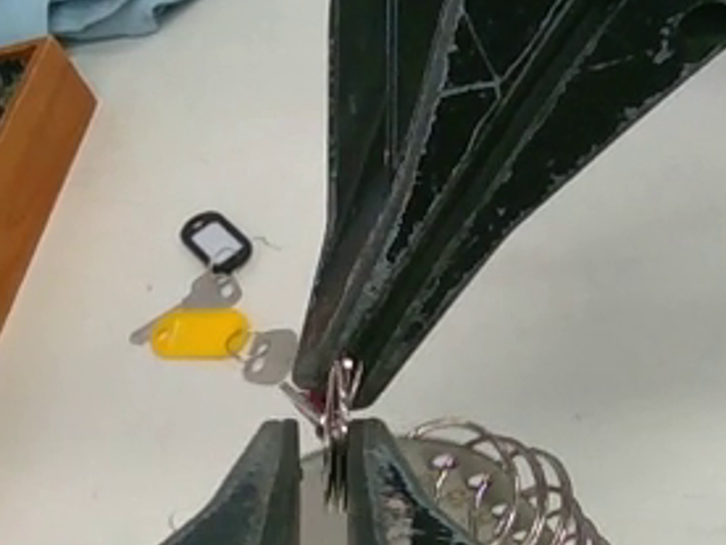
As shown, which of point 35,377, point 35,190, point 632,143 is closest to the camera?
point 632,143

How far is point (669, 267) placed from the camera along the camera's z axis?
0.372 meters

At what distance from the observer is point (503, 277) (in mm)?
395

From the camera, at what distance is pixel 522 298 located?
0.386 m

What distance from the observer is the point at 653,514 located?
1.031 feet

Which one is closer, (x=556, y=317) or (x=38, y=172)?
(x=556, y=317)

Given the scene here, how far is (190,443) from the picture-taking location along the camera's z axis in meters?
0.395

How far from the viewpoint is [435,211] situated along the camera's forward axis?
14.8 cm

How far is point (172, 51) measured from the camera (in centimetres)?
58.4

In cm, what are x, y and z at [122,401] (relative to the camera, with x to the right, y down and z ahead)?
(-10.0, 5.4, 42.3)

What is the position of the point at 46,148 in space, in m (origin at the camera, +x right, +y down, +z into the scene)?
(-0.164, -0.064, 0.528)

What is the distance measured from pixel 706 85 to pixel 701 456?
0.172 meters

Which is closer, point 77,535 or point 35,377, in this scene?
point 77,535

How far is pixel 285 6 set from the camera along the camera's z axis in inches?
22.50

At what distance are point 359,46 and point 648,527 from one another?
19.6 cm

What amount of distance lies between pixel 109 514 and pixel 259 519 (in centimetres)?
30.4

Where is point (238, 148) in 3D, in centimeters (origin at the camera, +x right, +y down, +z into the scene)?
(-6.1, -6.0, 50.4)

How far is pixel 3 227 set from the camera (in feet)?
1.602

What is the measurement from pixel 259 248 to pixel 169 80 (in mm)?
157

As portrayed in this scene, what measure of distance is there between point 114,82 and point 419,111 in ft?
1.551

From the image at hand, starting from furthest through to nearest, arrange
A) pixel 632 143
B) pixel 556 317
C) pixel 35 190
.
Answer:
1. pixel 35 190
2. pixel 632 143
3. pixel 556 317

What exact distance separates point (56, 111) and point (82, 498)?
0.230 meters

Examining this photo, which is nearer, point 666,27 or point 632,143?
point 666,27
